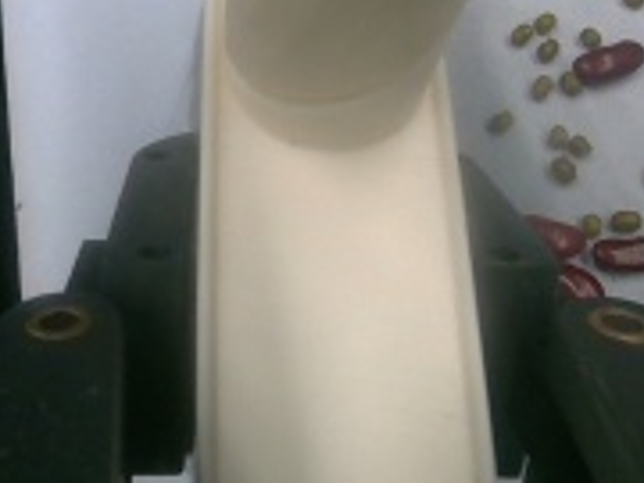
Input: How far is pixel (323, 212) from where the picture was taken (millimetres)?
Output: 84 millimetres
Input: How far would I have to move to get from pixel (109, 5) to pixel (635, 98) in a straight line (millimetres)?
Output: 127 millimetres
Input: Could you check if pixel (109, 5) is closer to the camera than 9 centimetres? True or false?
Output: false
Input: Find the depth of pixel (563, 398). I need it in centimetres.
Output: 7.3 centimetres
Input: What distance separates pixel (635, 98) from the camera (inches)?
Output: 6.9 inches
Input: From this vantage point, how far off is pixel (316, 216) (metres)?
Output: 0.084 metres
